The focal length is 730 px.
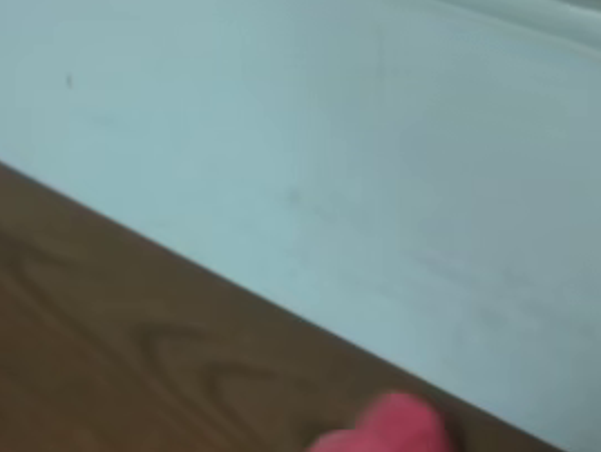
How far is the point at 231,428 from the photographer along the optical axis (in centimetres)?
63.6

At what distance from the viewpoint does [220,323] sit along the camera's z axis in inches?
28.95

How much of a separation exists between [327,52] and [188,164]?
23.0 cm

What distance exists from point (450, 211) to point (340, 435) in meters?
0.222

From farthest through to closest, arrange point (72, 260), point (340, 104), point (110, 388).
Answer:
point (72, 260) → point (110, 388) → point (340, 104)

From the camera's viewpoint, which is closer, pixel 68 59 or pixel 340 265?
pixel 340 265

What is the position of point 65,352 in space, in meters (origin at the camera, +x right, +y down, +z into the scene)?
(-0.216, 0.120, 0.717)

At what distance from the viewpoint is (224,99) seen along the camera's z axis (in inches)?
25.04

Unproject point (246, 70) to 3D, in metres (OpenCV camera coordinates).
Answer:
(-0.039, -0.121, 0.600)

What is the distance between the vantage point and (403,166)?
1.787ft

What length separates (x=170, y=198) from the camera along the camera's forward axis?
0.770m

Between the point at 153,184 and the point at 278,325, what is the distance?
194 mm

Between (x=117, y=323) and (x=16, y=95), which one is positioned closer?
(x=117, y=323)

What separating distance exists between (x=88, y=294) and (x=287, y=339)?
0.215m

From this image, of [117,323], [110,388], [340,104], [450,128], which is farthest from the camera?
[117,323]

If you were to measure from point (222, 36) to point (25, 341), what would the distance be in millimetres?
351

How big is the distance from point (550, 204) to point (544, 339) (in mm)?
124

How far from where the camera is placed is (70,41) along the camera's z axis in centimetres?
73.4

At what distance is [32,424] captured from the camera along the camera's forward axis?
0.653 meters

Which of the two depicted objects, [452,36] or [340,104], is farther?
[340,104]

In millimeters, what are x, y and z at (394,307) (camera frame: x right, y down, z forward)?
(84, 72, 635)

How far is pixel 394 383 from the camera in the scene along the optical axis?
2.176 ft

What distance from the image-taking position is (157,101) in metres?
0.698
